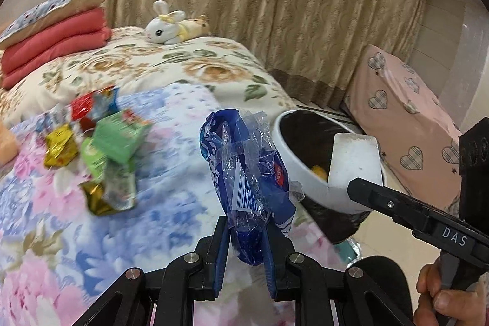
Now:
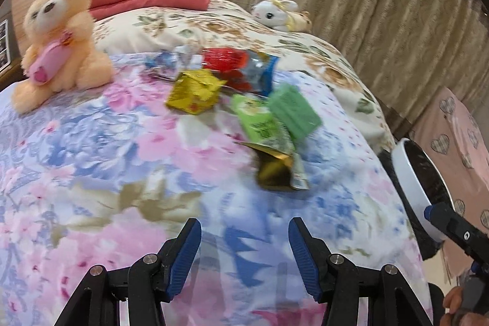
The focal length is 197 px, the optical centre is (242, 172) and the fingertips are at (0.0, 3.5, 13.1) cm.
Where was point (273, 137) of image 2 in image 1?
[103, 170]
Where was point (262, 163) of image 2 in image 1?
[89, 198]
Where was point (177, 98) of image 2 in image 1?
[49, 158]
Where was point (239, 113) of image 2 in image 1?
[84, 156]
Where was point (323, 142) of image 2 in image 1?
[172, 151]
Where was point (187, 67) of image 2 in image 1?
[61, 124]
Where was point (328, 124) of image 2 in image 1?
[187, 129]
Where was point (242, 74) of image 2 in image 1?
[93, 116]
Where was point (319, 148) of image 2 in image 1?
[166, 159]
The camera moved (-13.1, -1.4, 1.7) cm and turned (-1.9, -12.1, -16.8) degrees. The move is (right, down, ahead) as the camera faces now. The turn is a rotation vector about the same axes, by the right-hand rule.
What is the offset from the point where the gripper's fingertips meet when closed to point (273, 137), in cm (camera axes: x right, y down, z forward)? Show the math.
Match in image 1: (103, 170)
Lens distortion: too large to triangulate
Depth by eye ≈ 19.0 cm
Right of the camera = (x - centre x) * depth / focal length = (273 - 242) * 19.0 / 197 = 3.0 cm
Down from the camera = (y - centre y) * depth / focal length = (137 - 172) * 19.0 / 197 = -3.4 cm
From the fingertips = (right, down, depth) - fingertips = (3.0, -3.4, 19.0) - (0.0, 3.5, 13.1) = (3.0, -6.9, 5.9) cm
Between the fingers? no
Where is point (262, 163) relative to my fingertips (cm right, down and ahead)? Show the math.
Match in image 1: (89, 198)
Lens distortion: too large to triangulate
Depth by eye ≈ 15.7 cm
Right of the camera = (x - centre x) * depth / focal length = (262 - 242) * 15.7 / 197 = 1.6 cm
Down from the camera = (y - centre y) * depth / focal length = (163 - 172) * 15.7 / 197 = -0.7 cm
From the fingertips = (right, down, depth) - fingertips = (1.6, -0.7, 15.7) - (0.0, 3.5, 13.1) = (1.6, -4.2, 2.6) cm
Between the fingers? no
